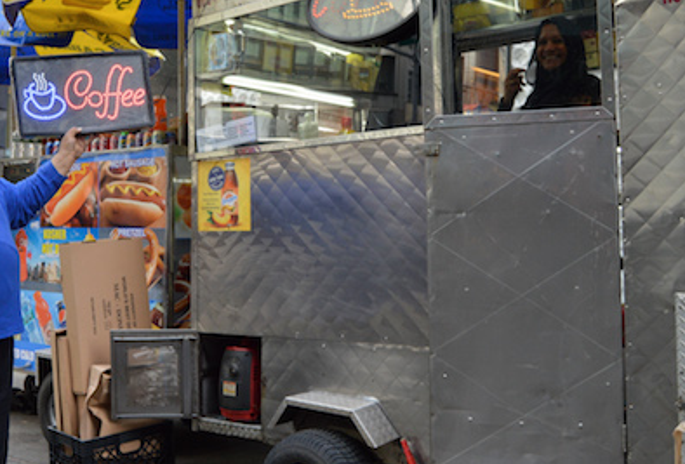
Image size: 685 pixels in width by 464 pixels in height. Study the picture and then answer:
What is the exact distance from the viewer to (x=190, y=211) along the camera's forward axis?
214 inches

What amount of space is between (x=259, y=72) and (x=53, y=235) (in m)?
2.40

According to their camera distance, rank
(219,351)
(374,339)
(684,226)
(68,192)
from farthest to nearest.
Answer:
(68,192), (219,351), (374,339), (684,226)

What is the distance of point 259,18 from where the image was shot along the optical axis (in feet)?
15.3

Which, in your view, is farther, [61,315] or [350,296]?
[61,315]

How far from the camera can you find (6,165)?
6852 millimetres

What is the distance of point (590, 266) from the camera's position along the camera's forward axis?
3.46m

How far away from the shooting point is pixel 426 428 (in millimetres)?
3848

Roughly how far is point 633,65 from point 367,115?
4.46ft

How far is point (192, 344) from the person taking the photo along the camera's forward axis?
4.78 m

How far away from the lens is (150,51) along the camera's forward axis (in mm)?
7834

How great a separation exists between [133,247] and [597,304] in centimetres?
277

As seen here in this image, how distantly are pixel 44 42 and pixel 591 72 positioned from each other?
229 inches

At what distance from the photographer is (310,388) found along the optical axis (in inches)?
168

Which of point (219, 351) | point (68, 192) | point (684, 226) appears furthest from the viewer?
point (68, 192)

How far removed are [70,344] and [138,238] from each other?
770 millimetres

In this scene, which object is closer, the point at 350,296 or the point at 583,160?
the point at 583,160

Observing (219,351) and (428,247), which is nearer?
(428,247)

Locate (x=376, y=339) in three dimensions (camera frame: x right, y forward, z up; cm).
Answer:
(16, 404, -51)

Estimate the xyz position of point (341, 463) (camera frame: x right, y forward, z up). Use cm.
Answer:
(-1, 386, -105)

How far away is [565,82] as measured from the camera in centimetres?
367

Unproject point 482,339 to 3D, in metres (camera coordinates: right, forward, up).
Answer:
(0.60, 3.67, -0.46)

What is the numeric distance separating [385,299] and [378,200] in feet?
1.55
